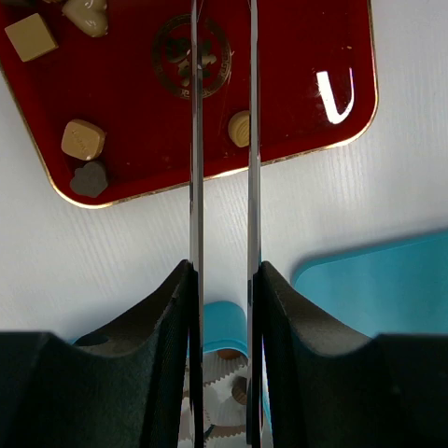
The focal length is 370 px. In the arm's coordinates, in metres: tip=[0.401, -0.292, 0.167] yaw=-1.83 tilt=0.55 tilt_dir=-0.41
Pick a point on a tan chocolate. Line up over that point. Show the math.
Tan chocolate: pixel (30, 36)
Spot straight below the gripper: (209, 187)
Gap right in the picture ≈ -0.112 m
Gap up in the picture ≈ 0.103 m
Picture right, in the arm's axes = (cos(yaw), sin(yaw)) = (cos(-1.83), sin(-1.83)) = (-0.256, -0.967)
Picture up, in the arm's axes = (-sin(yaw), cos(yaw)) = (0.967, -0.256)
Move = gap right × picture right + gap up × picture up = -0.112 × (-0.256, -0.967) + 0.103 × (0.967, -0.256) = (0.128, 0.082) m
Target = tip + move = (0.401, -0.292) + (0.128, 0.082) = (0.529, -0.210) m
Distance to move = √(0.128² + 0.082²) = 0.152 m
Lined up before the move (within 0.02 m)? 0.152 ≥ 0.02, so no
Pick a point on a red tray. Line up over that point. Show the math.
Red tray: pixel (117, 81)
Spot straight below the gripper: (209, 187)
Gap right in the picture ≈ -0.064 m
Gap up in the picture ≈ 0.077 m
Picture right, in the arm's axes = (cos(yaw), sin(yaw)) = (cos(-1.83), sin(-1.83)) = (-0.256, -0.967)
Picture up, in the arm's axes = (-sin(yaw), cos(yaw)) = (0.967, -0.256)
Move = gap right × picture right + gap up × picture up = -0.064 × (-0.256, -0.967) + 0.077 × (0.967, -0.256) = (0.091, 0.042) m
Target = tip + move = (0.401, -0.292) + (0.091, 0.042) = (0.492, -0.250) m
Distance to move = √(0.091² + 0.042²) = 0.100 m
Lined up before the move (within 0.02 m)? 0.100 ≥ 0.02, so no
